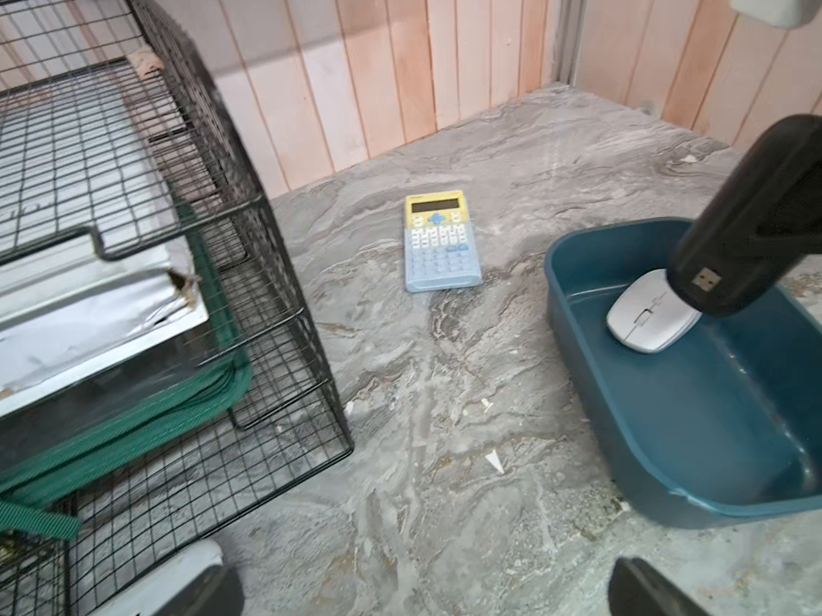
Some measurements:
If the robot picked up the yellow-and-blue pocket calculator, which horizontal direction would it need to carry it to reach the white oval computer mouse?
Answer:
Right
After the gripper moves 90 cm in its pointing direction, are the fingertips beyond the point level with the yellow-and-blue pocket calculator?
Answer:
Yes
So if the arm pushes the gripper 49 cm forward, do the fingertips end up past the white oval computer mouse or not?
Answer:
Yes
